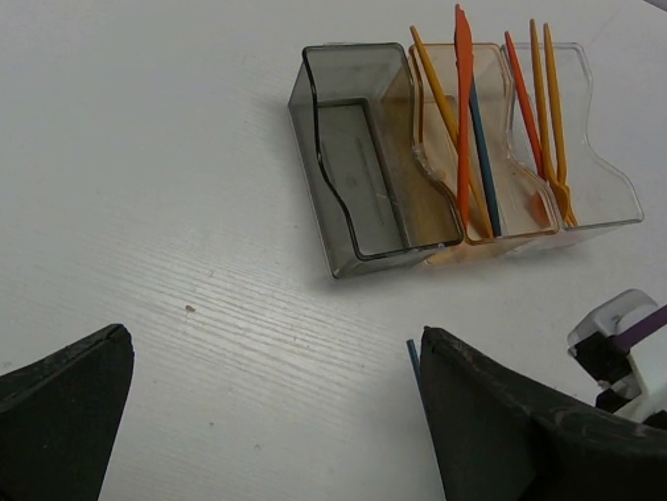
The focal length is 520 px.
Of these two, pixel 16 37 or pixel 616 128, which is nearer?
pixel 16 37

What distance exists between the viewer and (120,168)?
36.9 centimetres

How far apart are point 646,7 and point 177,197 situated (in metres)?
0.56

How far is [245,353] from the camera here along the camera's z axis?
0.35 meters

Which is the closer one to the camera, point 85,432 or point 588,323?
point 85,432

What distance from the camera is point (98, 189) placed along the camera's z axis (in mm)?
360

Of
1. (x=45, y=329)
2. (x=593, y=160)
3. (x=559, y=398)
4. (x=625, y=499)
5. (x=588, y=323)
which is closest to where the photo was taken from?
(x=625, y=499)

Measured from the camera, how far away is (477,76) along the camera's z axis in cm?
44.3

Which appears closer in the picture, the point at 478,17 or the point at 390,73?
the point at 390,73

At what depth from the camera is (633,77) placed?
1.854ft

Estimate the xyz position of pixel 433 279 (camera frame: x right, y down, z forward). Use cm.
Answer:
(7.9, 2.3, 41.9)

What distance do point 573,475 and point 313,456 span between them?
0.998 ft

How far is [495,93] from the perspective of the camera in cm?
43.5

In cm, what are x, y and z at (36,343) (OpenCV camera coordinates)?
(-19.2, 5.9, 31.6)

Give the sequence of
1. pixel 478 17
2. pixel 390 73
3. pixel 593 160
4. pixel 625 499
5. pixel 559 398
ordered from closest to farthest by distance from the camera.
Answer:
pixel 625 499 → pixel 559 398 → pixel 390 73 → pixel 593 160 → pixel 478 17

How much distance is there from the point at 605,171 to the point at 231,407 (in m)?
0.36

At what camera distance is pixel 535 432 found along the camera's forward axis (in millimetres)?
79

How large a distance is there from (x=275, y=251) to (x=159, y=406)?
0.14 m

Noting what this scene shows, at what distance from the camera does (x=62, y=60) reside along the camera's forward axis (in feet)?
1.25

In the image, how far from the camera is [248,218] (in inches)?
15.26

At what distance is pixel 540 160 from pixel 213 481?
359 millimetres

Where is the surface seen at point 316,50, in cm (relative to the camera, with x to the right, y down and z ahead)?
(-1.3, -14.0, 37.2)

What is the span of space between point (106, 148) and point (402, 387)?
0.28 meters
